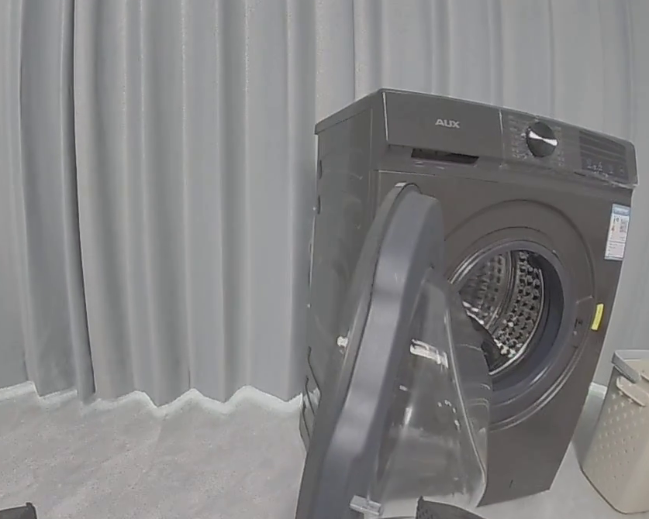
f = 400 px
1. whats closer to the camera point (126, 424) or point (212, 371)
Point (126, 424)
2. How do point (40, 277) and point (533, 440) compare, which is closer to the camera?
Point (533, 440)
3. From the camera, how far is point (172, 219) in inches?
42.7 in
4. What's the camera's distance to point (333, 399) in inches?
10.5 in
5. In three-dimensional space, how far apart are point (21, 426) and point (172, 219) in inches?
30.7 in
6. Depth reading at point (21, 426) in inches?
35.2 in
